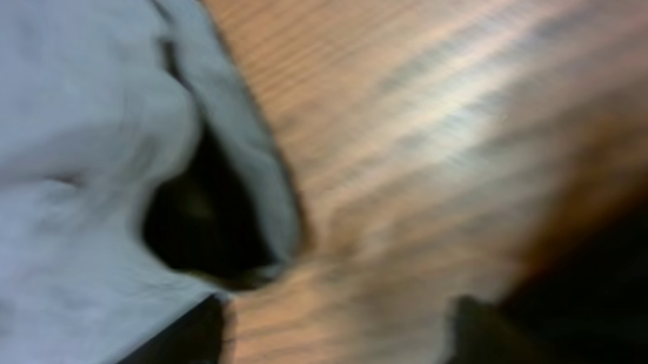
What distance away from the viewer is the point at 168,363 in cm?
7.1

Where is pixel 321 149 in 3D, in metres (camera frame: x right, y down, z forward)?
(-0.001, -0.011, 0.133)

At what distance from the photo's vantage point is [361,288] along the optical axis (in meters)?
0.134

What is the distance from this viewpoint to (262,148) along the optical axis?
0.454 ft

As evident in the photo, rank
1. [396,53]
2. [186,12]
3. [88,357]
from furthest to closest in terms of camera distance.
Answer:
[88,357], [186,12], [396,53]

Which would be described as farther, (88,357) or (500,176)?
(88,357)

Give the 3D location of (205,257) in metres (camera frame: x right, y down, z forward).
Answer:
(-0.047, 0.030, 0.153)

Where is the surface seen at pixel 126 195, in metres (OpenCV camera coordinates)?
(-0.084, 0.006, 0.165)

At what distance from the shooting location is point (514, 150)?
0.342ft

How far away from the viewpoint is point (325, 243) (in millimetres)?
138

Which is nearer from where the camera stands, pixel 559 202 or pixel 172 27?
pixel 559 202

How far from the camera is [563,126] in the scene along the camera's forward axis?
0.098m

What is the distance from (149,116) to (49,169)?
75mm

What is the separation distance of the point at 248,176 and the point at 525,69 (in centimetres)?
9.5

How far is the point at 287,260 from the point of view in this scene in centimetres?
14.2

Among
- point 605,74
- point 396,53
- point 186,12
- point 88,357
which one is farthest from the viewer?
point 88,357

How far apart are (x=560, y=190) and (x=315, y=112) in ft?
0.257

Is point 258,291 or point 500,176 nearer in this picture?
point 500,176

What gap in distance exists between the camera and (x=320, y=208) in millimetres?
137

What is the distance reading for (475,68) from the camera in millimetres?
106

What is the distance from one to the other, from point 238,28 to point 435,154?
0.282 ft
